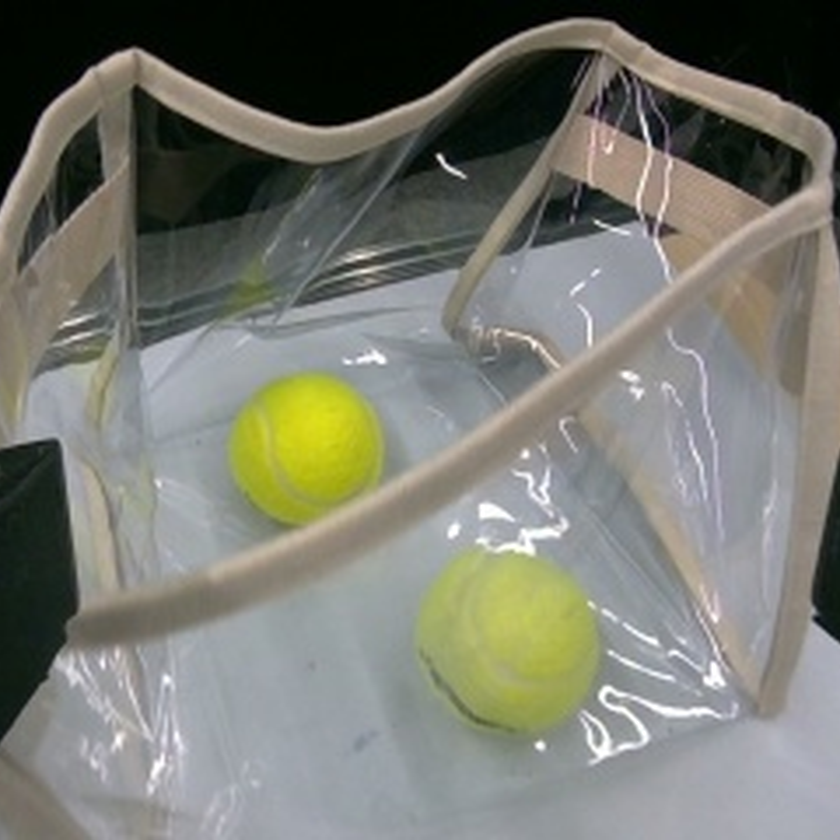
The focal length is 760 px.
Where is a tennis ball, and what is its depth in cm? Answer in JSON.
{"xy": [505, 628], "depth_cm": 26.0}
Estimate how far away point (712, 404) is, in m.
0.39
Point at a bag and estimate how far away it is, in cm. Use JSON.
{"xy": [561, 302], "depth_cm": 43.0}
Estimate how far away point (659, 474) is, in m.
0.36
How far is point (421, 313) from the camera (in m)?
0.41
